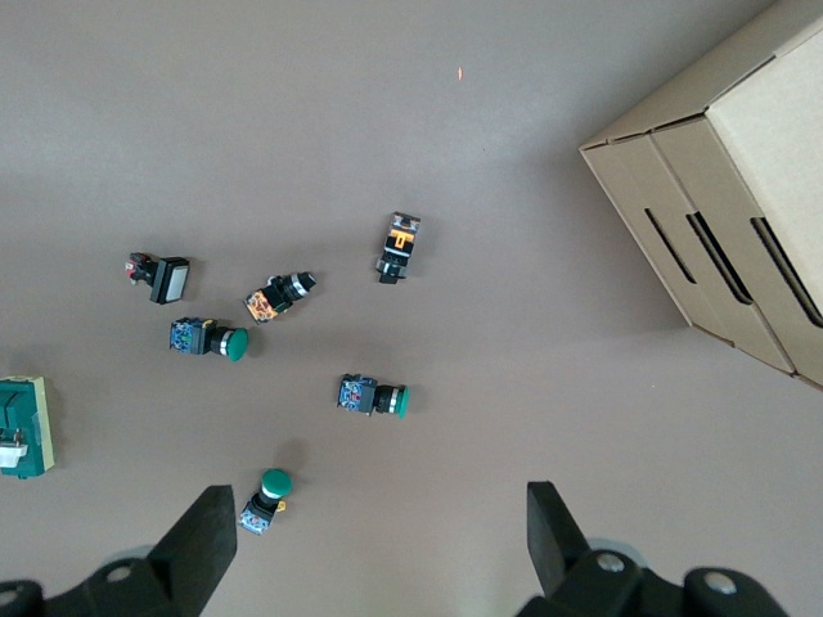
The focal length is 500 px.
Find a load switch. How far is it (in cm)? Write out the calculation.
Position in the image: (25, 427)
Opposite edges: (27, 378), (27, 478)
Span in pixels = 478 - 378 = 100 px
Actual span ≈ 12.4 cm
Depth = focal length · actual span / span in pixels = 500 · 12.4 / 100 = 62.0 cm
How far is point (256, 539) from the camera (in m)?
0.645
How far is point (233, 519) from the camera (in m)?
0.148
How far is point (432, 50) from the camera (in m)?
0.506
